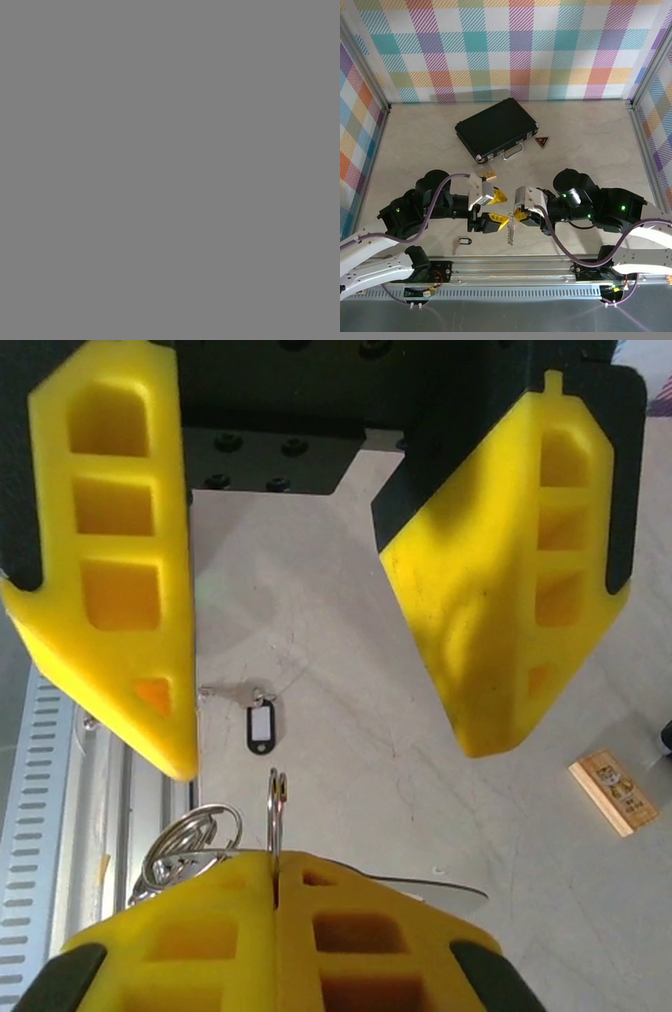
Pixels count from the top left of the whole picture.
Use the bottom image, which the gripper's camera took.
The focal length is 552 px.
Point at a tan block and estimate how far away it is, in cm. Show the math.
Pixel: (612, 791)
Endpoints: (596, 804), (631, 778)
Size in the image = √((631 - 596)² + (804 - 778)²) = 44 px
Actual size ≈ 3.3 cm
Depth = focal length · actual size / size in the image = 552 · 3.3 / 44 = 41.4 cm
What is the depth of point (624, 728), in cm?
44.5
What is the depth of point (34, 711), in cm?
43.1
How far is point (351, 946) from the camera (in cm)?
7.2
